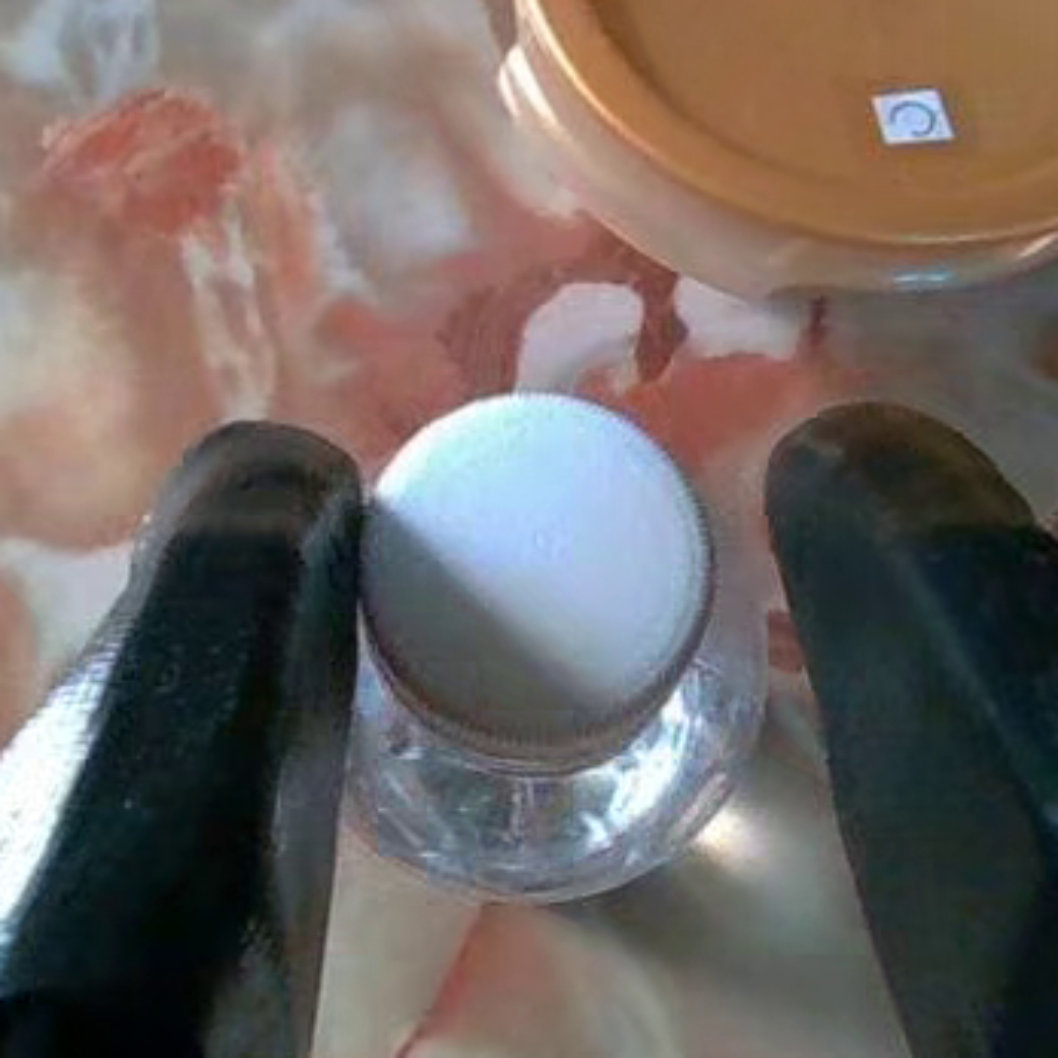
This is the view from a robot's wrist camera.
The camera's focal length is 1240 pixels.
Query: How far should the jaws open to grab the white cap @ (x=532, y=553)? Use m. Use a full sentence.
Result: The breadth of the white cap @ (x=532, y=553) is about 0.027 m.
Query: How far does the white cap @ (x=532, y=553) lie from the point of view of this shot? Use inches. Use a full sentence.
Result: In this image, the depth of the white cap @ (x=532, y=553) is roughly 3.8 in.
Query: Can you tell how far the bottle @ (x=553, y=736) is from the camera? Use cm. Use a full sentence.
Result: The depth of the bottle @ (x=553, y=736) is 9.4 cm.
